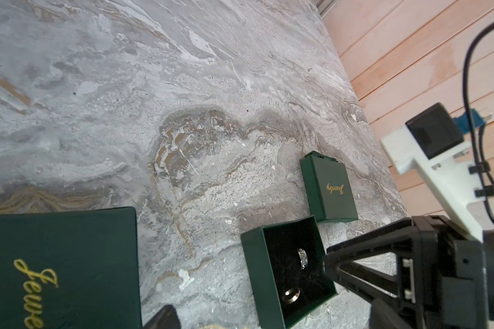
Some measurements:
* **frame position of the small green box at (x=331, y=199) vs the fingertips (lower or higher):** higher
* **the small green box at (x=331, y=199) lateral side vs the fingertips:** right
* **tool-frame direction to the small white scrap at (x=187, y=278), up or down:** down
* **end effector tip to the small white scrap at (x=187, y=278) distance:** 10.8 centimeters
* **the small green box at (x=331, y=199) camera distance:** 30.6 centimeters
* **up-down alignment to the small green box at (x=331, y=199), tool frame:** 7.0 centimeters down
